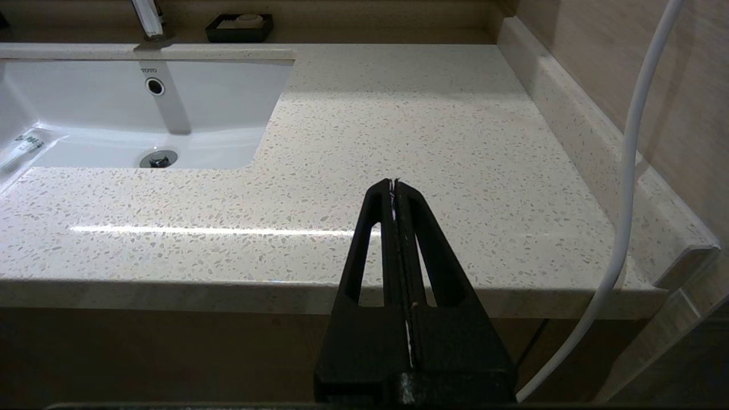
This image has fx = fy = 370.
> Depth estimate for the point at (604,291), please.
About 0.232 m.
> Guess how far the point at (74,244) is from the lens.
About 0.271 m.
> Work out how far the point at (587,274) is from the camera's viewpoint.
About 0.247 m.
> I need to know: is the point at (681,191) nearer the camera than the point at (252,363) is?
Yes.
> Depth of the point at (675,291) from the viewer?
About 0.236 m.
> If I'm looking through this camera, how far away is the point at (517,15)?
About 0.499 m.
